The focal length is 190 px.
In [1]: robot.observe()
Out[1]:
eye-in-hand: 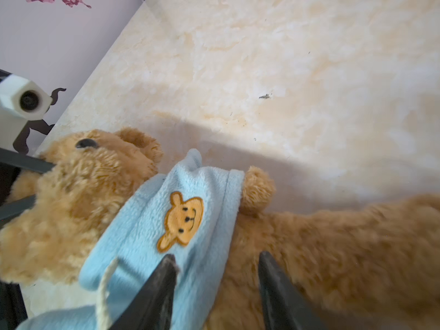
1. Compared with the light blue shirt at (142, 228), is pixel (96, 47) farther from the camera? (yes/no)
yes
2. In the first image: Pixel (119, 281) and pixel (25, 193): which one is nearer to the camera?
pixel (119, 281)
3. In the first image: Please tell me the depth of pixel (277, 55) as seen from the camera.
26 centimeters
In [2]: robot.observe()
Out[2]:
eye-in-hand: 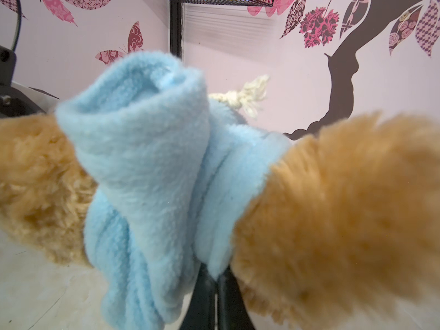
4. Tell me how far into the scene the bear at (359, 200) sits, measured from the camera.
6 centimeters
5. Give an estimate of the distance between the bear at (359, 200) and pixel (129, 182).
7 centimeters
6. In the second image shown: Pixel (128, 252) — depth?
8 centimeters
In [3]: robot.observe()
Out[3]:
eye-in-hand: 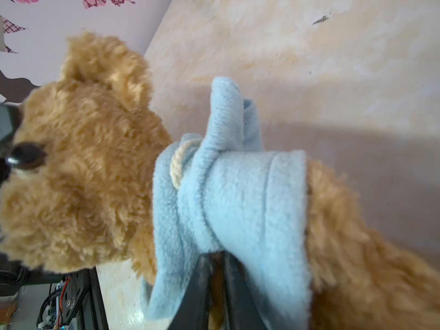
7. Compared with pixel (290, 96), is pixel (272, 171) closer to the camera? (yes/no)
yes
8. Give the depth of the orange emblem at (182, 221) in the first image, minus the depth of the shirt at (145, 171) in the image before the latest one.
7 centimeters
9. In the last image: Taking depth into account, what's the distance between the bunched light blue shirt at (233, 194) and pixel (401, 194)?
11 centimeters
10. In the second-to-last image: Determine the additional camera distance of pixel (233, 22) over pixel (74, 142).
50 centimeters
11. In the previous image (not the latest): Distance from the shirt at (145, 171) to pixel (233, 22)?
65 centimeters
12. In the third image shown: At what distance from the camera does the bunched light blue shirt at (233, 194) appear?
7 centimeters
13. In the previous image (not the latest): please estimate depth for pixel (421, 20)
35 centimeters
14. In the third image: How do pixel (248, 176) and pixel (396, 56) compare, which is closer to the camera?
pixel (248, 176)
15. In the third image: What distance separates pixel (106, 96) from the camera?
11 centimeters
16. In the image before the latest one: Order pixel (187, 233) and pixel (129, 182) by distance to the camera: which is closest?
pixel (129, 182)
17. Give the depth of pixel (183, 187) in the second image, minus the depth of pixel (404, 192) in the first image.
-9 centimeters
